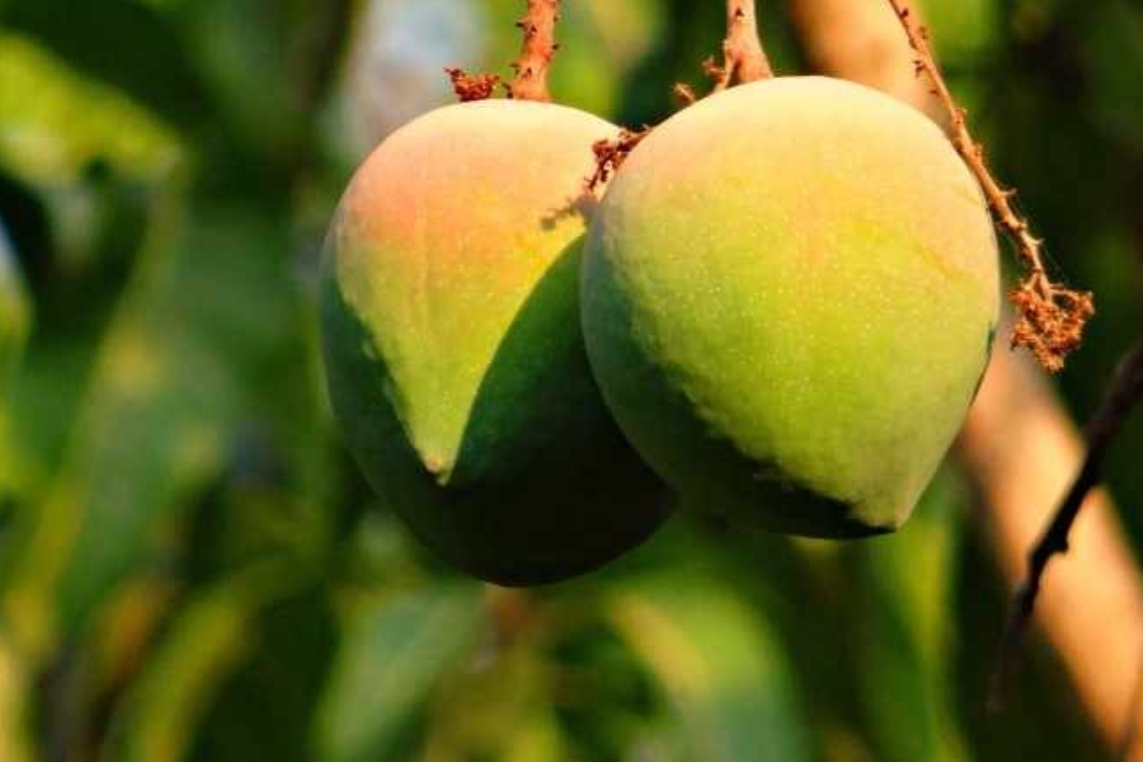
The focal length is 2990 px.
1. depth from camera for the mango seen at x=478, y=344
Roughly 61.6 cm
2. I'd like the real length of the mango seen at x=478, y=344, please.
Roughly 10.0 cm
